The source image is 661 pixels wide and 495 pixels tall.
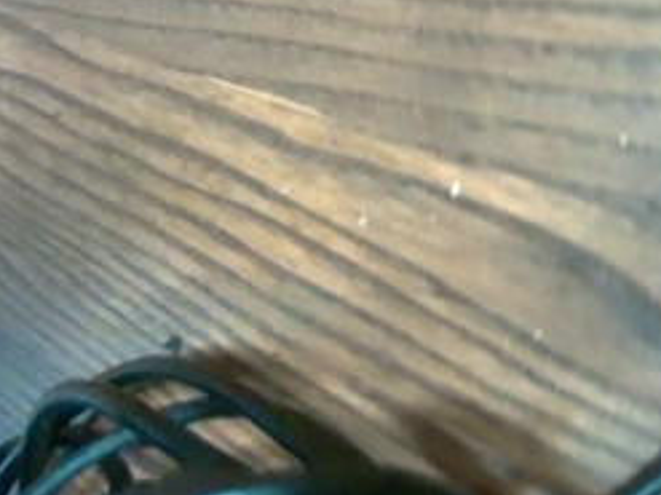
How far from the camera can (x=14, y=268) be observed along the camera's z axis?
0.223m

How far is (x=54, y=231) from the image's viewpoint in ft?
0.693

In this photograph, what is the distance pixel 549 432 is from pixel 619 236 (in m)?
0.031

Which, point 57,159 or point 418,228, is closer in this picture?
point 418,228

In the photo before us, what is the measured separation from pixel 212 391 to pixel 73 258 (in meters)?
0.054

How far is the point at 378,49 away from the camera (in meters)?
0.146

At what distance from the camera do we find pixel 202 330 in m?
0.177

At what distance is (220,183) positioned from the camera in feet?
0.569

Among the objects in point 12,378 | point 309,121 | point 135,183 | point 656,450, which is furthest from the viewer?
point 12,378

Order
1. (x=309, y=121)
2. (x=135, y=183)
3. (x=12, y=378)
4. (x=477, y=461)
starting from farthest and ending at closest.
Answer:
(x=12, y=378)
(x=135, y=183)
(x=309, y=121)
(x=477, y=461)

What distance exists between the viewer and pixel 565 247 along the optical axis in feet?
0.404

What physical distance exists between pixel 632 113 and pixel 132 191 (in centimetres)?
11.2

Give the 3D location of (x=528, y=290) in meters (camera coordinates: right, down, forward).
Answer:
(0.030, 0.006, 0.127)

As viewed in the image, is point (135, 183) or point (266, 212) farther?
point (135, 183)

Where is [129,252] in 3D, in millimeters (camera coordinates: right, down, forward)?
(-41, 1, 192)

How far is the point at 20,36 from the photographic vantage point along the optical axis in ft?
0.721

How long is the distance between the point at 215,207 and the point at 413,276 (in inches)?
1.93

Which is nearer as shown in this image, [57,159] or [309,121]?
[309,121]

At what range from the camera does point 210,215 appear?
17.5 centimetres

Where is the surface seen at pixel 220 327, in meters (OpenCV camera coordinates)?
(-0.020, 0.015, 0.174)

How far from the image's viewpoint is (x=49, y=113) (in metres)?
0.212

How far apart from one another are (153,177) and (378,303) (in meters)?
0.063

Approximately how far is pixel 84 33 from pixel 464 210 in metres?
0.108
